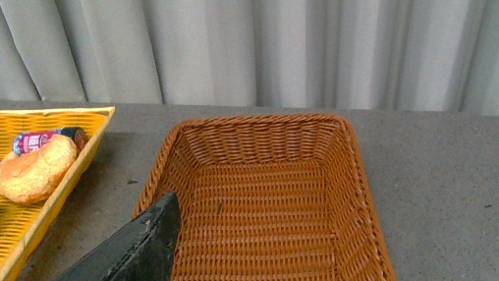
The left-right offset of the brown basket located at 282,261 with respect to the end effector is 0.03 metres left.
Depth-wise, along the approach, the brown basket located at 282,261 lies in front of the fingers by 0.20 metres.
